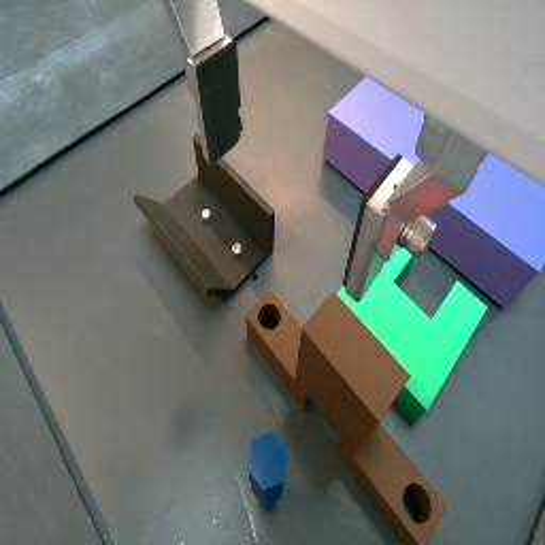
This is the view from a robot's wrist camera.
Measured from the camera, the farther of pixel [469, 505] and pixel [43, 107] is pixel [43, 107].
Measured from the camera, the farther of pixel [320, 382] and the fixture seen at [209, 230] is the fixture seen at [209, 230].
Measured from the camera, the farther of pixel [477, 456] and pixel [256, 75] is pixel [256, 75].
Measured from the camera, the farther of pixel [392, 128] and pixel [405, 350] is pixel [392, 128].
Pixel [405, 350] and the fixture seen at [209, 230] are 21.2 centimeters apart.
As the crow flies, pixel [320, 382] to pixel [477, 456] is 15.4 centimeters.
